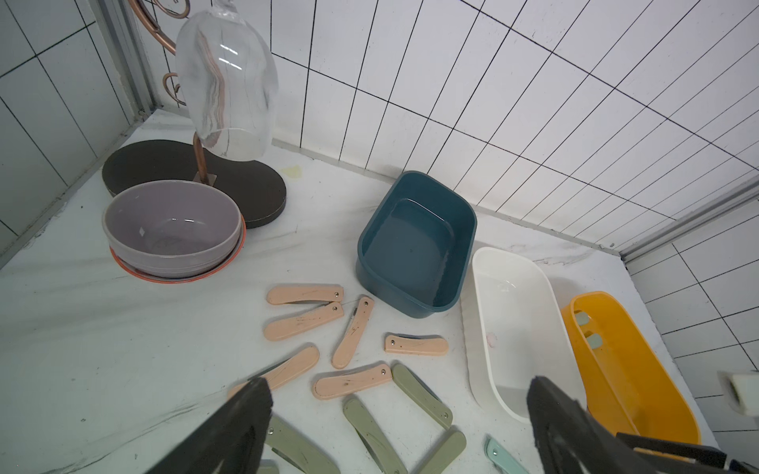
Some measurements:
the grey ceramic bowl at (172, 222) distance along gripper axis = 22.5 centimetres.
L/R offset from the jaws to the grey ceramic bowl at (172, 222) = Left by 25.9 centimetres.
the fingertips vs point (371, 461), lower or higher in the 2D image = Higher.
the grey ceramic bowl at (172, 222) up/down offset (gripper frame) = Down by 3.8 centimetres.
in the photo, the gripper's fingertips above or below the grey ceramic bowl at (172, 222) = Below.
